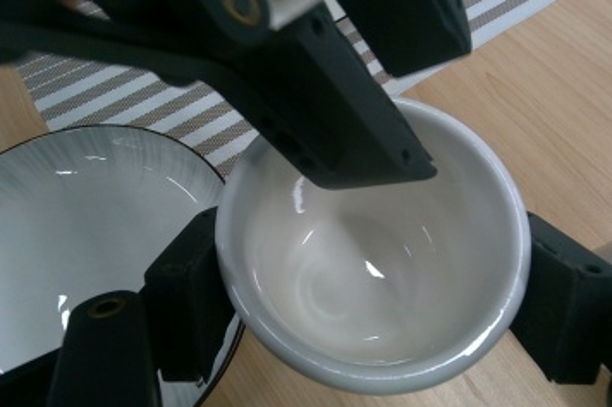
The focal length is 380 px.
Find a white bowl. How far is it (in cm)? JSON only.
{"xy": [375, 273], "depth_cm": 9.2}
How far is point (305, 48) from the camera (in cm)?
5.1
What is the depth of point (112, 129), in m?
0.22
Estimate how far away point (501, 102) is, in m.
0.28
